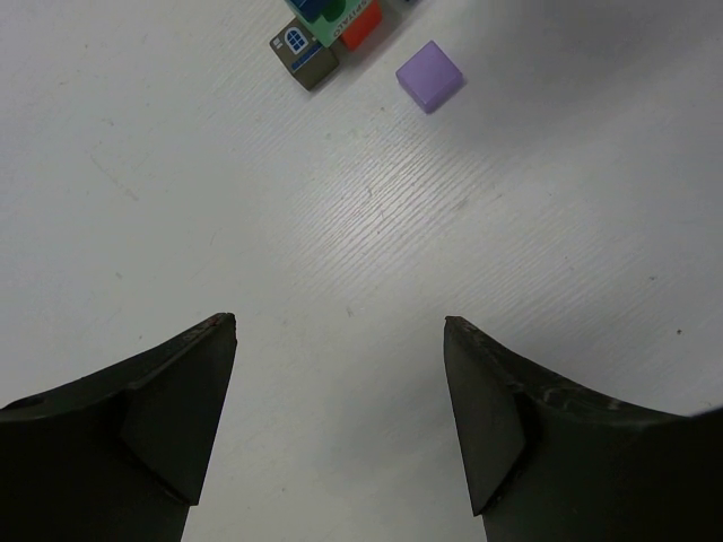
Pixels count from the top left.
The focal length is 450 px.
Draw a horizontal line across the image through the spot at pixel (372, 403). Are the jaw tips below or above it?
above

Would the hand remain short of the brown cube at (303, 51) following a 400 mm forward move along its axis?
no

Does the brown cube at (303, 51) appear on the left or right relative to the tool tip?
left

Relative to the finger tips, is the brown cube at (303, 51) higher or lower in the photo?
higher

